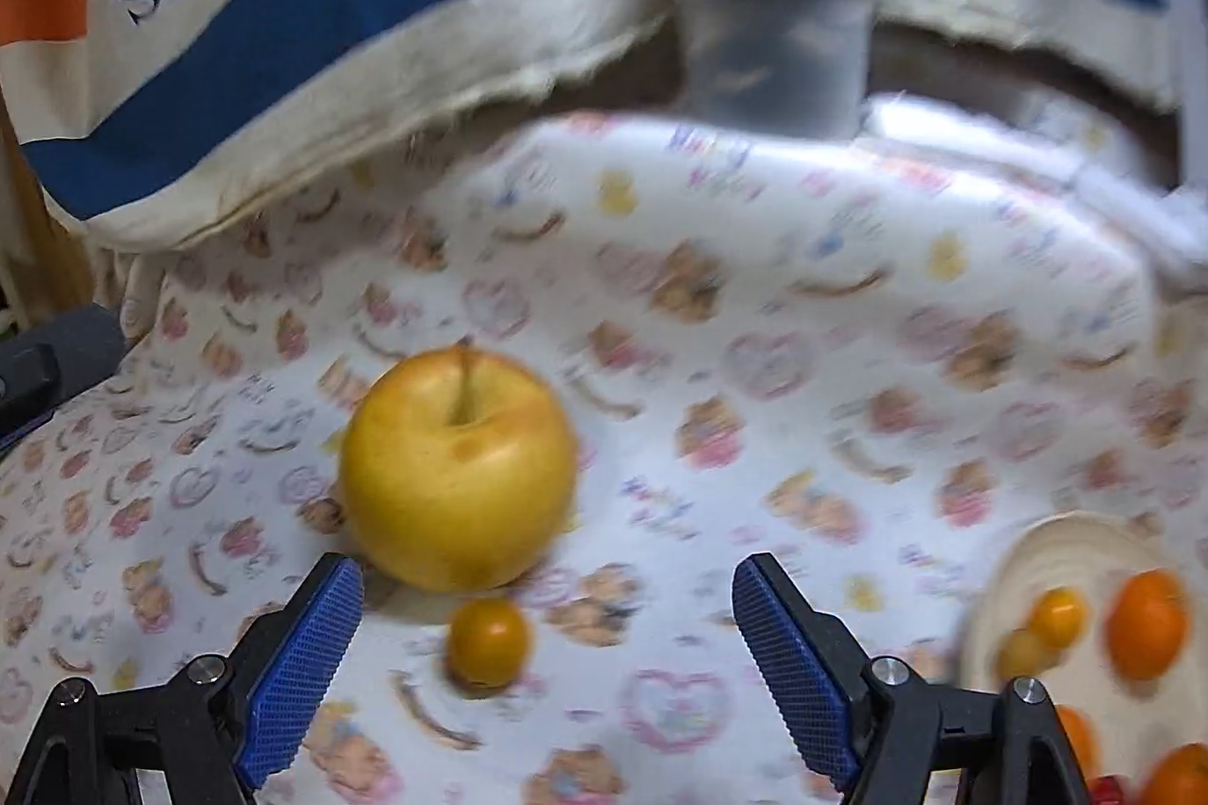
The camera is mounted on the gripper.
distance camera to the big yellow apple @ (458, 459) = 16.2 cm.
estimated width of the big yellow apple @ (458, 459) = 8.1 cm.
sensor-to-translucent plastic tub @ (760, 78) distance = 16.4 cm.
